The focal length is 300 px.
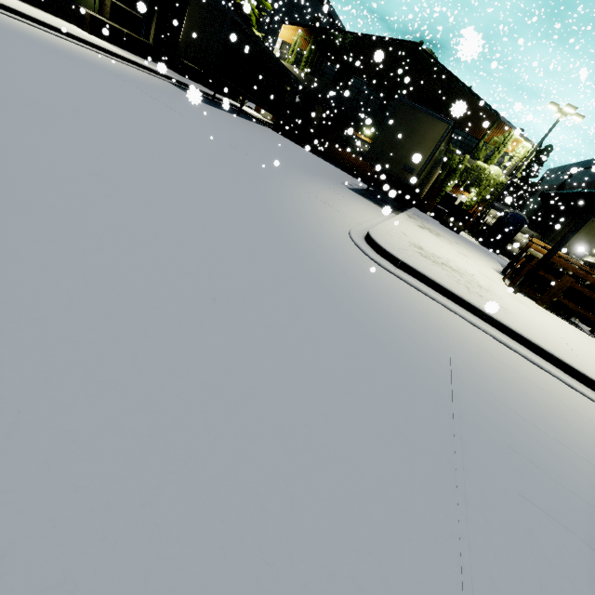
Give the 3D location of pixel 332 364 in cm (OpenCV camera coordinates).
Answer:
(33, 64, 284)

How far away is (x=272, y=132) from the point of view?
20953 mm

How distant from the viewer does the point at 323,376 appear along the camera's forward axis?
104 inches

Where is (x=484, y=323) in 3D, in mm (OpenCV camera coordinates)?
(3756, 531, 5965)

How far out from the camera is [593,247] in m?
20.7

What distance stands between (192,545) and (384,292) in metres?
4.39

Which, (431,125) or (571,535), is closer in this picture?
(571,535)

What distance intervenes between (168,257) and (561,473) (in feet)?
15.3

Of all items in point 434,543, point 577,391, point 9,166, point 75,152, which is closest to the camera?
point 434,543

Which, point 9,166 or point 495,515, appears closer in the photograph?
point 495,515

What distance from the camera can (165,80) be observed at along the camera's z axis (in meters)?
16.6

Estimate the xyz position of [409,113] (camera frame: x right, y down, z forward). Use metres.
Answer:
(4.77, -7.82, 12.67)

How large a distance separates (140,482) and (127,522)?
0.17 meters

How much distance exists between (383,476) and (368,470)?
121 mm

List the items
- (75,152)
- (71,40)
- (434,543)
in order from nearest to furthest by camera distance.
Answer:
(434,543)
(75,152)
(71,40)

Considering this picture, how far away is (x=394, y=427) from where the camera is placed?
8.38 feet

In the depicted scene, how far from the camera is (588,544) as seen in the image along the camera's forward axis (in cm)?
246

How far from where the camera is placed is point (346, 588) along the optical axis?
4.84 feet

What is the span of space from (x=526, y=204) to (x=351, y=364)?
52585 millimetres

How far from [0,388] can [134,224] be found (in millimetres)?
2211

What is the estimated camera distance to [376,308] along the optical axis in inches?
173

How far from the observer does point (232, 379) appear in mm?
2180

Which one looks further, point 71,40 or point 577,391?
point 71,40
